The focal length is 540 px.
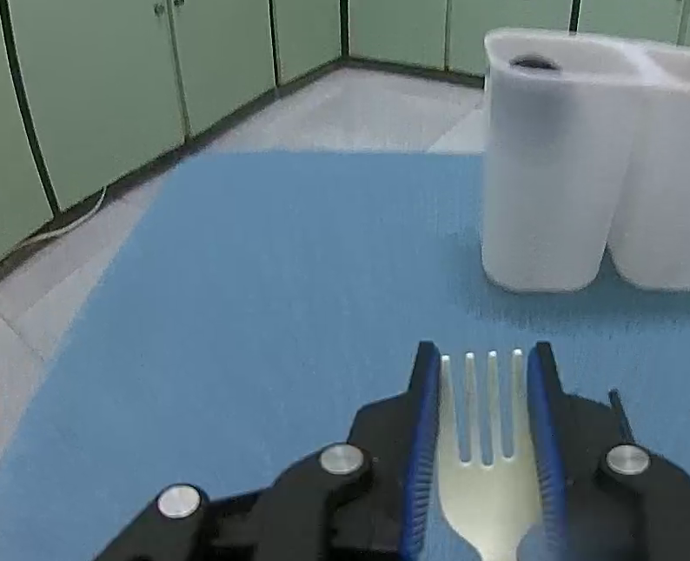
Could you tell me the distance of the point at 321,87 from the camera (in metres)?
1.971

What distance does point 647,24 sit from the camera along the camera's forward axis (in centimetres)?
136.3

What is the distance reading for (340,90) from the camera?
76.74 inches

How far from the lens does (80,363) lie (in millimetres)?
264

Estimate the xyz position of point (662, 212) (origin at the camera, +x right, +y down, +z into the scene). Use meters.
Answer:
(0.157, -0.033, 0.231)

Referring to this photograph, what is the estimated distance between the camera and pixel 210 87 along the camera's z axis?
1.572 m

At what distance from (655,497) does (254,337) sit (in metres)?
0.225

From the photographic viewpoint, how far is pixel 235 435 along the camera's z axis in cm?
22.5

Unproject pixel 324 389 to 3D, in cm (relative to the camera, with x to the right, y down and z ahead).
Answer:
(-1.0, 4.9, 24.0)

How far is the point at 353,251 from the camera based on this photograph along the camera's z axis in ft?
1.036

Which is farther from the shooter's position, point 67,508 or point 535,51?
point 535,51

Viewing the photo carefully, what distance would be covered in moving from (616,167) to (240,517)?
21.7 centimetres

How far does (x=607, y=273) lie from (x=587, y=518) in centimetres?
24.3

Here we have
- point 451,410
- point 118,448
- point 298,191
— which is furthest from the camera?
point 298,191

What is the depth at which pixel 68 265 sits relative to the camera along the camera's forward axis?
1.214 m

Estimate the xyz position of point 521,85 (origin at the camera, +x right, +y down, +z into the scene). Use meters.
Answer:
(0.070, -0.080, 0.200)

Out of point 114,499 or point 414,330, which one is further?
point 414,330

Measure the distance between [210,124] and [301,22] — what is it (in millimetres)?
560

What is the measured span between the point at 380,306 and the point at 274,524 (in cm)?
21.0

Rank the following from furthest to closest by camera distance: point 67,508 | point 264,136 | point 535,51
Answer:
point 264,136 → point 535,51 → point 67,508

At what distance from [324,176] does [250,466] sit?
0.760ft

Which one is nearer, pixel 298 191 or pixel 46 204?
pixel 298 191

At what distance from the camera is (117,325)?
0.284m
